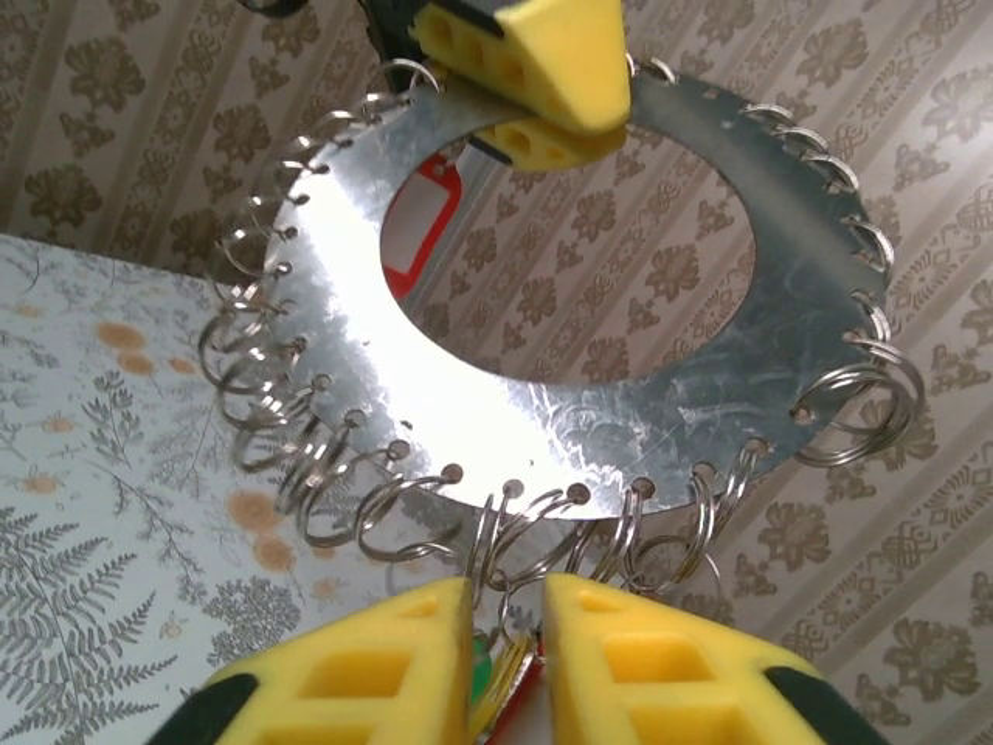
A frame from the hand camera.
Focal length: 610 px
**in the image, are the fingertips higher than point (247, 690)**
yes

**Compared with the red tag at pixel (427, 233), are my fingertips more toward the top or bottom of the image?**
bottom

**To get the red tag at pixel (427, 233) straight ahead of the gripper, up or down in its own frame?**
up

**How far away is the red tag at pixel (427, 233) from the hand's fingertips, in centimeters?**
11.4

